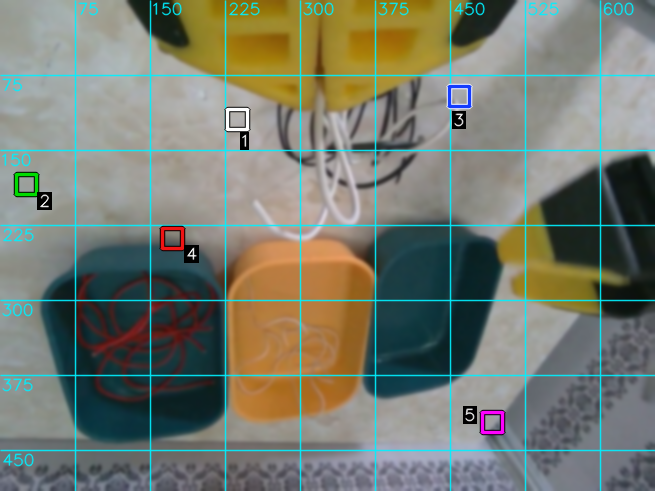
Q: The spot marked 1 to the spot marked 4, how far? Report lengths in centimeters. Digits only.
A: 14.6
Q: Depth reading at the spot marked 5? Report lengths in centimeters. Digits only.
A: 78.1
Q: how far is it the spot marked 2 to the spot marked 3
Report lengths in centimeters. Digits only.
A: 43.5
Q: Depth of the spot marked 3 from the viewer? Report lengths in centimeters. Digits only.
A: 42.8
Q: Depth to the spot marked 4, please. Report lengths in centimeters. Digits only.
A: 42.9
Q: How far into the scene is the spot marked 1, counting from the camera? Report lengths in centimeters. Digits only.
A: 38.5
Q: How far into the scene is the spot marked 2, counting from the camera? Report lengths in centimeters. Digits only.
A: 36.6
